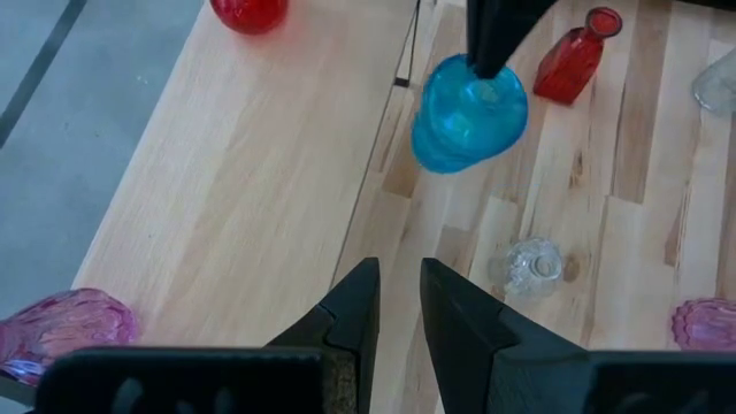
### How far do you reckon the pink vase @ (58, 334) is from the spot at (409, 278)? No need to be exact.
31 centimetres or so.

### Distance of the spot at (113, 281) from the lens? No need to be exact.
It's about 29 centimetres away.

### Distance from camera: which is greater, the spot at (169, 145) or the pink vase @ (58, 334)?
The spot at (169, 145) is the more distant one.

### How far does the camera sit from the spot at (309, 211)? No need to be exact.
The spot at (309, 211) sits about 30 centimetres away.

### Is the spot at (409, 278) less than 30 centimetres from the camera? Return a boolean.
false

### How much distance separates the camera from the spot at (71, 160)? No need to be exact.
Looks like 139 centimetres.

